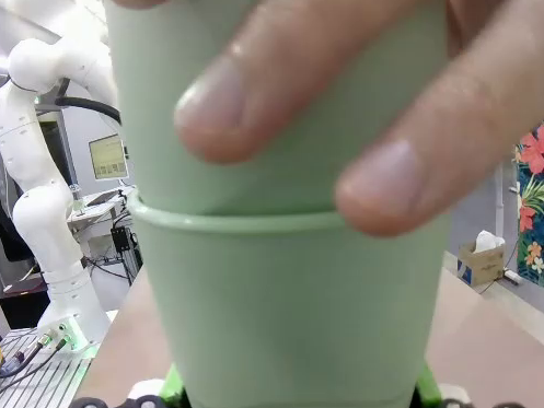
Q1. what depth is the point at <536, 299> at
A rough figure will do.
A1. 182 cm.

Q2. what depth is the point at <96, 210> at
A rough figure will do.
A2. 245 cm.

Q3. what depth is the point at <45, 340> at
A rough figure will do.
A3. 79 cm.

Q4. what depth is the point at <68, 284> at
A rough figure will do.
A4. 82 cm.

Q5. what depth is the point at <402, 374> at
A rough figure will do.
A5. 8 cm.

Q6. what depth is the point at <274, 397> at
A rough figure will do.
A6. 8 cm.

